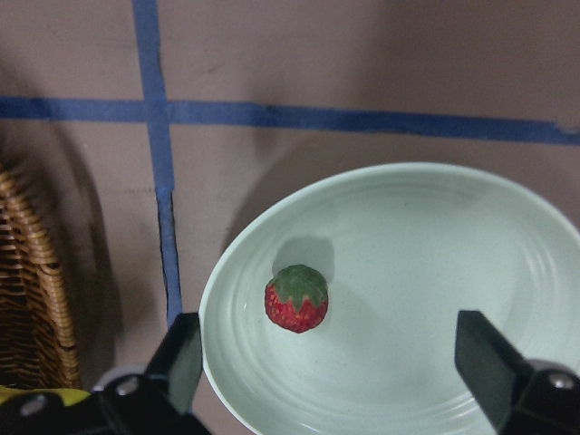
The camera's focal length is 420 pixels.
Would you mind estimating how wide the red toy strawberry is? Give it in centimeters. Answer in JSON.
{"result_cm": 2.9}

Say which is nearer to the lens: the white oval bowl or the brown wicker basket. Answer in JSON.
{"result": "white oval bowl"}

